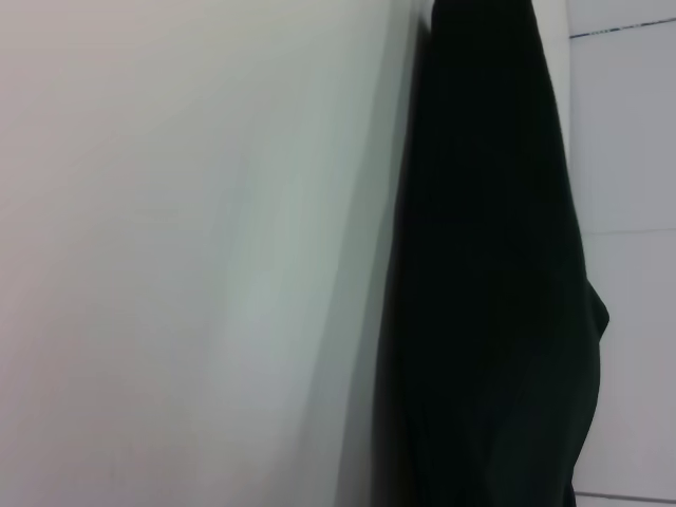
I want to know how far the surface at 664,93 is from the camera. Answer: 101.8 cm
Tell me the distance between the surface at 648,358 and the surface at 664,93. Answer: 43.6 cm
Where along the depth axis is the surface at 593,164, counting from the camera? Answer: 101.9 cm
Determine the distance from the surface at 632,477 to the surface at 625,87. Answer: 61.3 cm
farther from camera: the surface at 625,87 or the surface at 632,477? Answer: the surface at 625,87
